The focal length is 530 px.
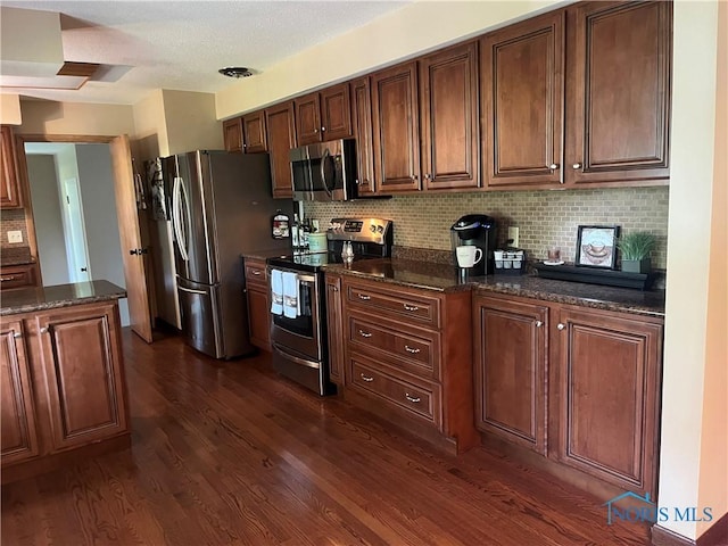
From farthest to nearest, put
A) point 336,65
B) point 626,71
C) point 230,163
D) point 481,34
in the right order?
point 230,163 → point 336,65 → point 481,34 → point 626,71

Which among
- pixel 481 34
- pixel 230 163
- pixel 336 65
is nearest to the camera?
pixel 481 34

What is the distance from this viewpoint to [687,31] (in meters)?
1.71

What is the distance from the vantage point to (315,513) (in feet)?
7.54

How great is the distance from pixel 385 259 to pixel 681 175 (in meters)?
2.14

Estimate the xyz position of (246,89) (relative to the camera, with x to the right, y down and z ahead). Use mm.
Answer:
(-997, -1555, 4457)

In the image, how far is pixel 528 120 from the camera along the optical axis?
8.03 ft

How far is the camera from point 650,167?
204 cm

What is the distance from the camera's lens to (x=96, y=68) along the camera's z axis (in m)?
3.84

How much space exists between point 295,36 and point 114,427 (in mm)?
2545

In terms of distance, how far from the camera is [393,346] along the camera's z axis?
2.98 m

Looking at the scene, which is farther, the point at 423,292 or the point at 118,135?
the point at 118,135

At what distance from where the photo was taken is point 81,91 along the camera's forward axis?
4.54m

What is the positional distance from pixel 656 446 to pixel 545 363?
1.73ft

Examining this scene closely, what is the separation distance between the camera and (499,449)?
2.74 m

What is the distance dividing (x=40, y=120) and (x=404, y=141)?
3.66m

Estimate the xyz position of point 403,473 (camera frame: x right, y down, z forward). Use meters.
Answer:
(0.19, 0.99, 2.60)

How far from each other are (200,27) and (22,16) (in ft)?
2.87

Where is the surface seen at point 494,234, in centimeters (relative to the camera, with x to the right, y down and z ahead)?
(75, -22, 302)

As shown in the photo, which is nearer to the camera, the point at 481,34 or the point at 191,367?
the point at 481,34

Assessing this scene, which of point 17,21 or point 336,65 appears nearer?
point 17,21

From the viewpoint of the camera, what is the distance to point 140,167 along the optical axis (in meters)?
5.43

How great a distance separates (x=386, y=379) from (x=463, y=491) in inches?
32.0
